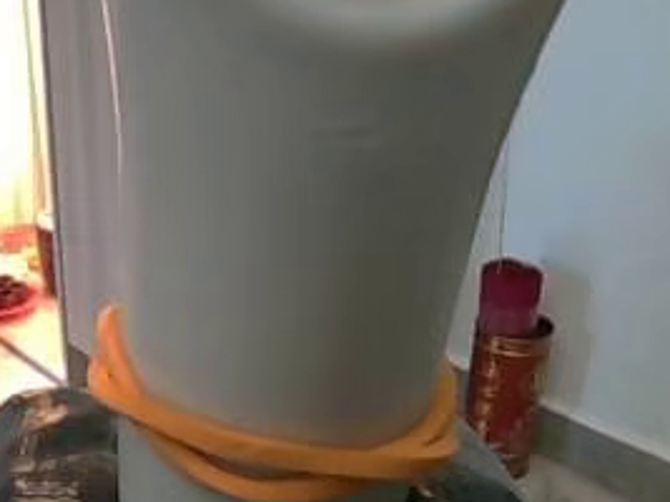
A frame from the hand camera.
Guess how far the surface at (282, 422) is from the lens. -> 5.9 cm, roughly.
Depth reading at the surface at (124, 322)? -> Approximately 6.4 cm.
Please report the distance between the lens and the surface at (417, 460). -> Around 6.3 cm.
Report the depth value at the surface at (437, 320). -> It's 6.6 cm away.
Tell me the distance from the camera to the surface at (420, 470). -> About 6.3 cm.
